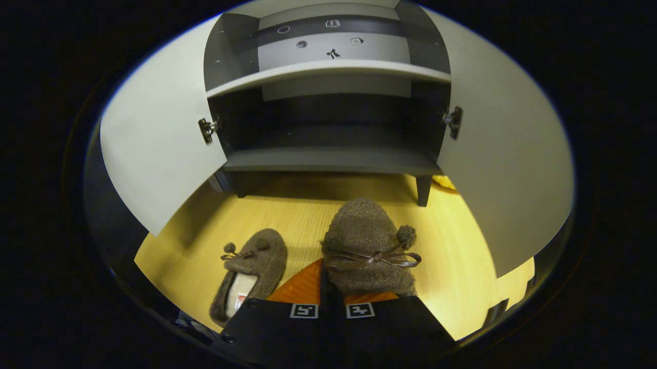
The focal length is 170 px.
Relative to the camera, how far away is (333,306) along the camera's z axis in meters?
0.071

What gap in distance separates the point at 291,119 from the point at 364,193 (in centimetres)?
38.9

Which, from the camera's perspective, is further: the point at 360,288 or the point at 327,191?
the point at 327,191

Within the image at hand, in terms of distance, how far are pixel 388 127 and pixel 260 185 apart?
42.2 cm

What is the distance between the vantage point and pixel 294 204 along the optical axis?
36.2 cm

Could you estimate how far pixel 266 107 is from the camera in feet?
1.565

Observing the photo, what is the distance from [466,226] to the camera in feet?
0.833

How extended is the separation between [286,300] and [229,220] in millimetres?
335

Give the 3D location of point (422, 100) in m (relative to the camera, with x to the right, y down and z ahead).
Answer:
(0.225, -0.244, 0.293)

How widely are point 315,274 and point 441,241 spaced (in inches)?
10.24

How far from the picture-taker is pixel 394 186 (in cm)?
38.7

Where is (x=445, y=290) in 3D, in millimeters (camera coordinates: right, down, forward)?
(186, 187, 160)

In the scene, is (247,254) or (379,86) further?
(379,86)

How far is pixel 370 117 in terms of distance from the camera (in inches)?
18.88

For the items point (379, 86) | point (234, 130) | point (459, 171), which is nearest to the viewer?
point (459, 171)

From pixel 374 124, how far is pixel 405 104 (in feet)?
0.453

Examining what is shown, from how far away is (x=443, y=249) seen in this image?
227mm

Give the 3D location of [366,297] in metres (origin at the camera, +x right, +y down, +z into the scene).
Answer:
(0.023, 0.079, 0.081)

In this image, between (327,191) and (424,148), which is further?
(327,191)

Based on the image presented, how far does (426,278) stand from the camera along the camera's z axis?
191 millimetres

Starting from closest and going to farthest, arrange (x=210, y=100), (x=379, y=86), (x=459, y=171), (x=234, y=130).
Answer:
1. (x=459, y=171)
2. (x=210, y=100)
3. (x=234, y=130)
4. (x=379, y=86)

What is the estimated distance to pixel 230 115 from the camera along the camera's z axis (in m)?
0.303

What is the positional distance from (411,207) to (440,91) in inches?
11.09
